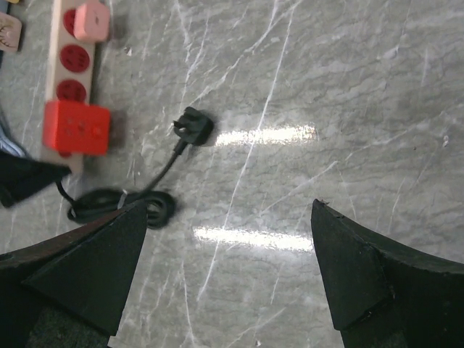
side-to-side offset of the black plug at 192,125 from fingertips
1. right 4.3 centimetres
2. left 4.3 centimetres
2
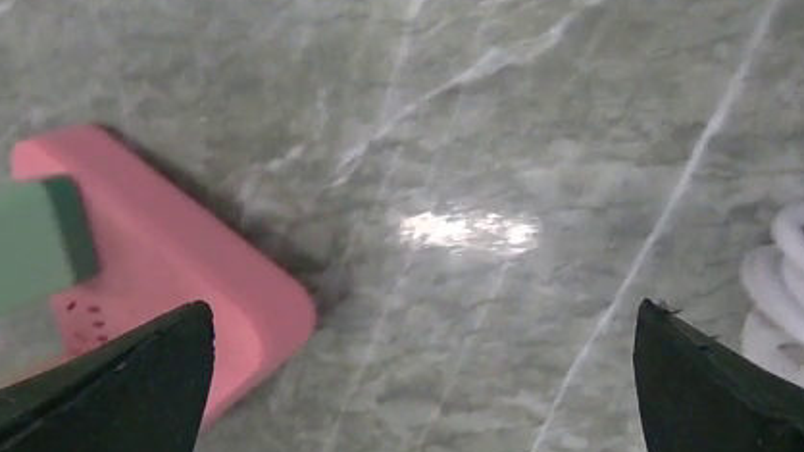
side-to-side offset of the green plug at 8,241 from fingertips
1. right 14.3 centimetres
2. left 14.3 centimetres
2
